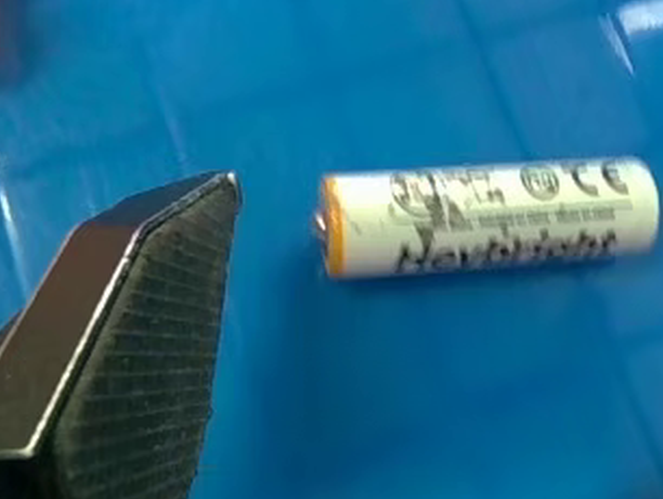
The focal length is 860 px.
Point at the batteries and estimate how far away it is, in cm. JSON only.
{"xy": [490, 218], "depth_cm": 11.4}
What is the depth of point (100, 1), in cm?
12.6
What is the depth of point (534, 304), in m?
0.124
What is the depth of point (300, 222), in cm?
12.1
